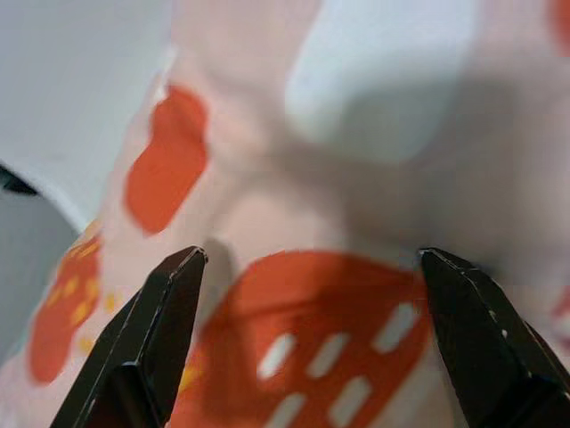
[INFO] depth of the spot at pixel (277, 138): 11 cm
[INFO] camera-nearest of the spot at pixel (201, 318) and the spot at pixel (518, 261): the spot at pixel (518, 261)
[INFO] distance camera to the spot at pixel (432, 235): 10 cm
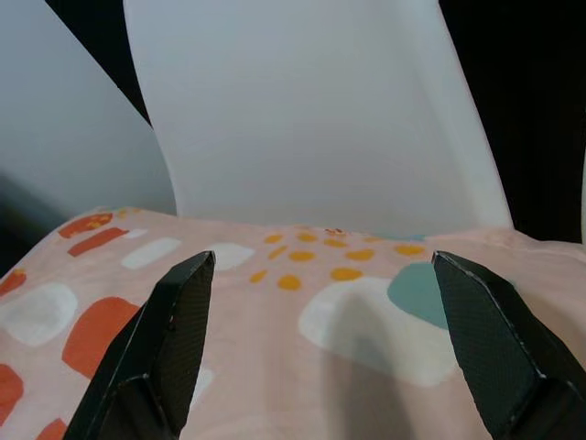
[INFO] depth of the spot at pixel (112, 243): 33 cm
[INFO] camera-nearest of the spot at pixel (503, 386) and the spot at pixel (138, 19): the spot at pixel (503, 386)
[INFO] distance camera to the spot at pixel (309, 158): 36 cm
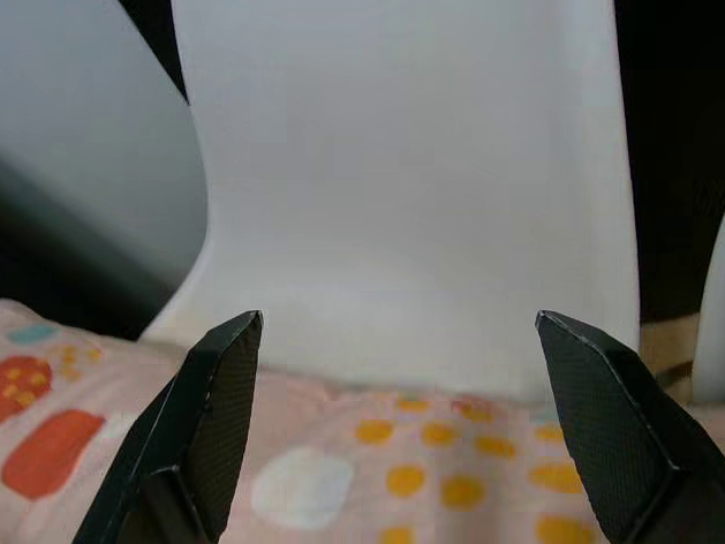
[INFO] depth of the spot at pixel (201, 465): 7 cm
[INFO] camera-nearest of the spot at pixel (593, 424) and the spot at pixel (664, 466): the spot at pixel (664, 466)
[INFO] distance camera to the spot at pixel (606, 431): 8 cm
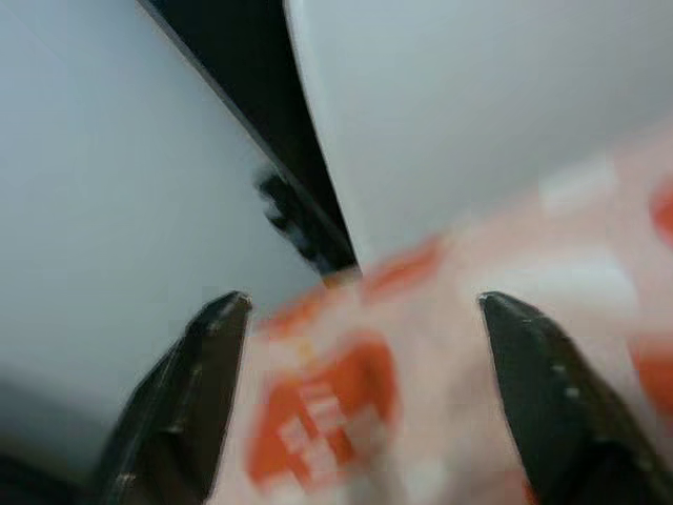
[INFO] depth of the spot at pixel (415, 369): 14 cm
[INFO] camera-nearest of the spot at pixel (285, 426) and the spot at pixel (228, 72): the spot at pixel (285, 426)
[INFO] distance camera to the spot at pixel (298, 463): 15 cm
